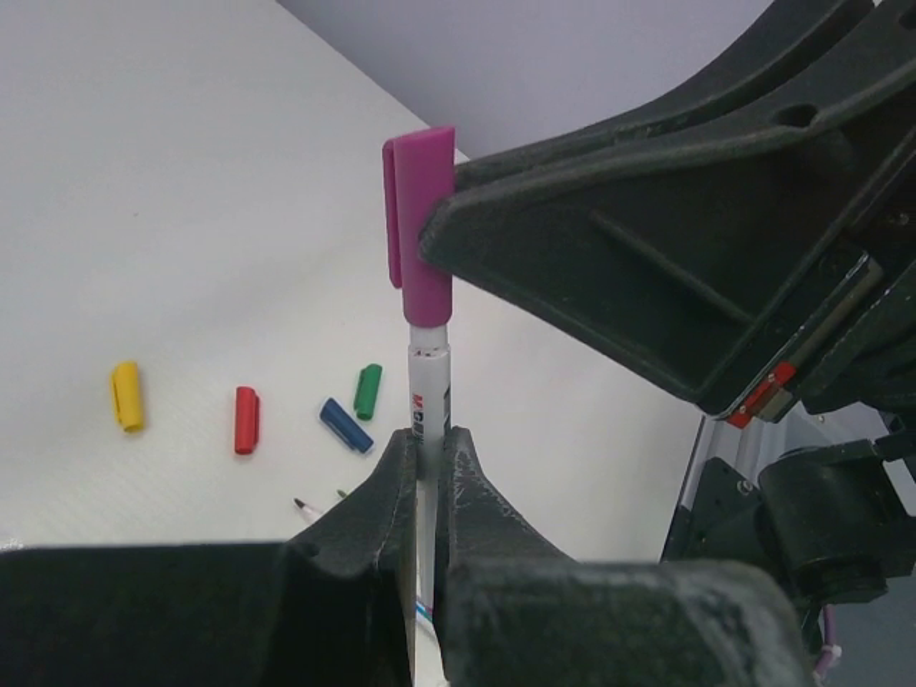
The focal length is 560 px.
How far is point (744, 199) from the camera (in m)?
0.123
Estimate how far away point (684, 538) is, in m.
0.435
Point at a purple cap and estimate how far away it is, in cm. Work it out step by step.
Pixel: (418, 161)
Endpoints: (418, 132), (418, 325)
Apparent span = 325 - 132 = 193 px
True span ≈ 4.0 cm
Depth = focal length × true span / apparent span = 560 × 4.0 / 193 = 11.6 cm
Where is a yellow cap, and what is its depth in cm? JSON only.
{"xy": [125, 378], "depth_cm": 31.5}
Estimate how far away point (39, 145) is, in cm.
38.9
